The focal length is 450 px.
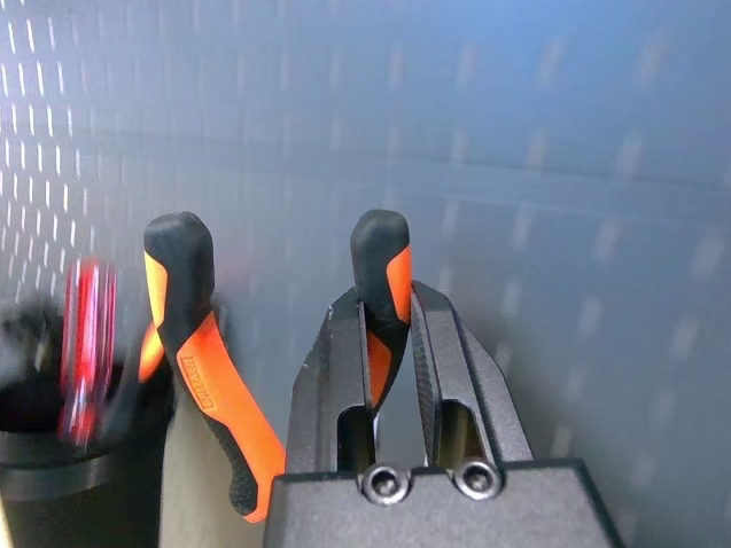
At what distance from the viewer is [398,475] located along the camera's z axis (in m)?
0.06

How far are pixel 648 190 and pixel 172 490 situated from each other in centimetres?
36.1

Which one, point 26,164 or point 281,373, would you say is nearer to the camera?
point 281,373

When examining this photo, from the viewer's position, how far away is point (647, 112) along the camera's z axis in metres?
0.12

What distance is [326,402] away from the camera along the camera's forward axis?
8.2 centimetres

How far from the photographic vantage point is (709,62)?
0.11m

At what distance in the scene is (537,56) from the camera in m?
0.13

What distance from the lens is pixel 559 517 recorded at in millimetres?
58

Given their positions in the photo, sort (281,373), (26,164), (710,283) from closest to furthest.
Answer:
(710,283), (281,373), (26,164)

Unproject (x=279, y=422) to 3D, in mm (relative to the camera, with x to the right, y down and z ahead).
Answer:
(-46, 80, 241)

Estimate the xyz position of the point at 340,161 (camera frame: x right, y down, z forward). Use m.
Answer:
(-0.010, -0.043, 0.171)

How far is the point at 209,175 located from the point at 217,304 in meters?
0.07

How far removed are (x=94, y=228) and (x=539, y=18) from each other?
0.902 ft

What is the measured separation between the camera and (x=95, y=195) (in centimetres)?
27.1

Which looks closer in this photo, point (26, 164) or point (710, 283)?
point (710, 283)

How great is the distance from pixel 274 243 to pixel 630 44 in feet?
0.48

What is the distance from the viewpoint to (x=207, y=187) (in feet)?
0.71

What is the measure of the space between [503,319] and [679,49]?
89 millimetres

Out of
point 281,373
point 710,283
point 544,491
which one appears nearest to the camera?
point 544,491

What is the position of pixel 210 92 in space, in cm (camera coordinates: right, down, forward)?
(-6.8, -8.0, 19.7)

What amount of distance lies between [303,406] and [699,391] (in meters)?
0.12

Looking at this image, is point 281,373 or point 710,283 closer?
point 710,283

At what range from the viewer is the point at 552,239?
0.453 feet
